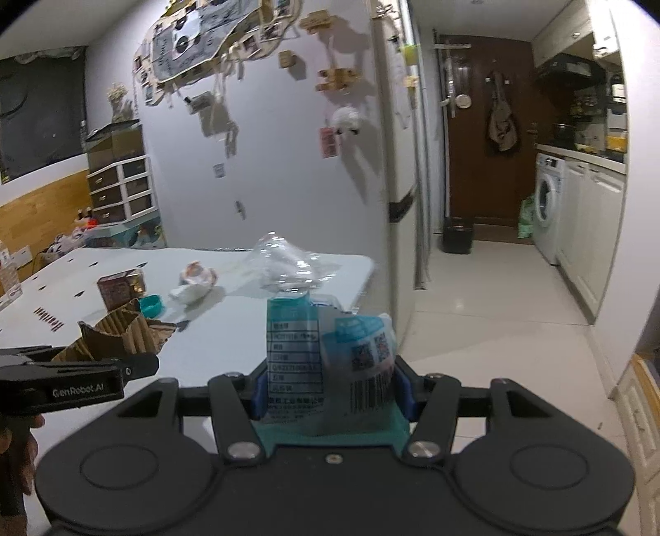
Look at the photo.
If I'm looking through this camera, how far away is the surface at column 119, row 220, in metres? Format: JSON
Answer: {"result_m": 1.20}
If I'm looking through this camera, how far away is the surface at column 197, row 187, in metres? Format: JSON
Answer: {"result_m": 1.23}
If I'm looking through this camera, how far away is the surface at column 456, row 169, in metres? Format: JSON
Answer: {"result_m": 2.67}
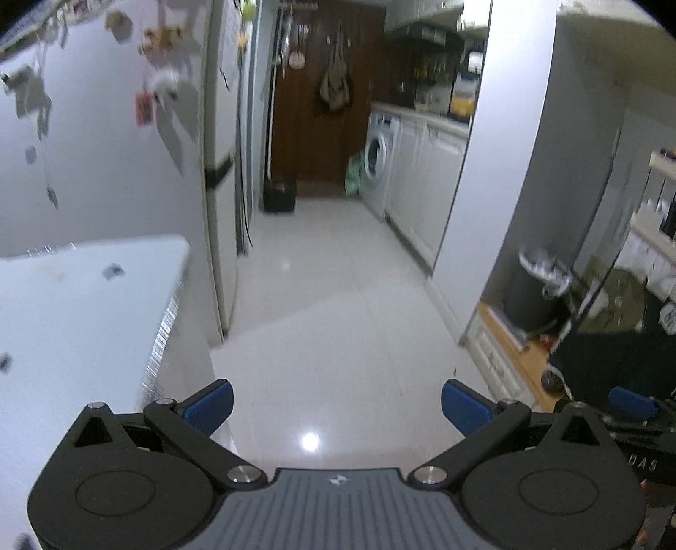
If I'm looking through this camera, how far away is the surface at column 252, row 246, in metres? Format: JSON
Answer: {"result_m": 1.92}
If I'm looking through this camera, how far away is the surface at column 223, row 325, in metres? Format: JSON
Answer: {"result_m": 1.26}
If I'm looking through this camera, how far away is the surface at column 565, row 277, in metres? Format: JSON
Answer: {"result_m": 0.97}
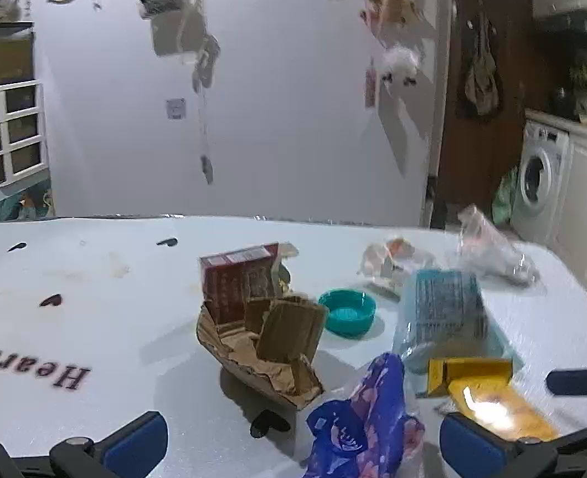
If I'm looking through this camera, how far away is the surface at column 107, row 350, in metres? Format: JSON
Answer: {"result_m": 0.32}
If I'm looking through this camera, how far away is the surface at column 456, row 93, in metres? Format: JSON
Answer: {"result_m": 2.86}
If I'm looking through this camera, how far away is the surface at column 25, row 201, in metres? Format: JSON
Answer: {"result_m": 1.09}
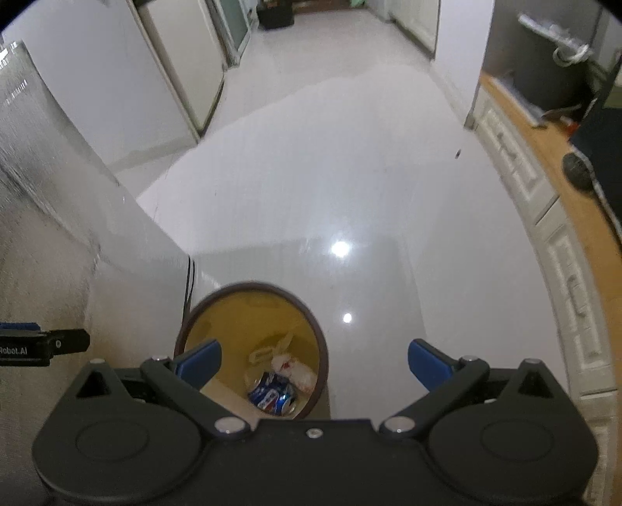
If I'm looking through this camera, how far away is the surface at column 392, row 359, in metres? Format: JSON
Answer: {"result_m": 0.64}
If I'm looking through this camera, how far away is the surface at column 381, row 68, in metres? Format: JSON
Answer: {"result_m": 1.16}
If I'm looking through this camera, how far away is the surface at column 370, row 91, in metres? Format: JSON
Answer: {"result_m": 1.07}
